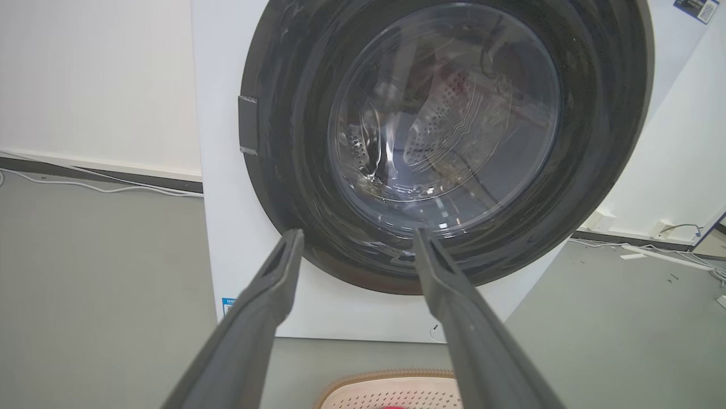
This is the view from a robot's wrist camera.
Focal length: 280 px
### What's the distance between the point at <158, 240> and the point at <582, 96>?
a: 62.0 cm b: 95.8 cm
b

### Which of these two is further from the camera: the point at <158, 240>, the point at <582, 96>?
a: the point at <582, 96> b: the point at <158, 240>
b

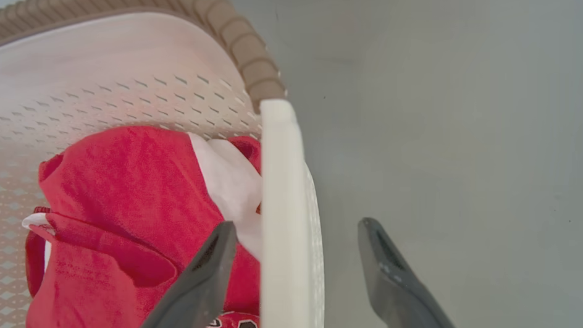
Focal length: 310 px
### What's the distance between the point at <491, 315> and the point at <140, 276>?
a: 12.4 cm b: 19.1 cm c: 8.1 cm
b

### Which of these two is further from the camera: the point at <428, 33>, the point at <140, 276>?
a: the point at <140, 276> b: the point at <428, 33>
b

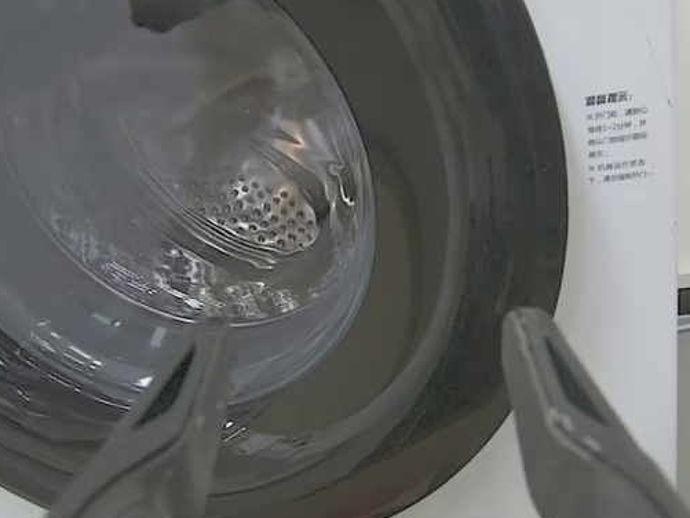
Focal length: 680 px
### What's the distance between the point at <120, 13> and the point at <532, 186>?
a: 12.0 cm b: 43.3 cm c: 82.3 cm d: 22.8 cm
d

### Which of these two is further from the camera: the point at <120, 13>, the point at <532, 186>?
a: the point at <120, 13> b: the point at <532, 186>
a

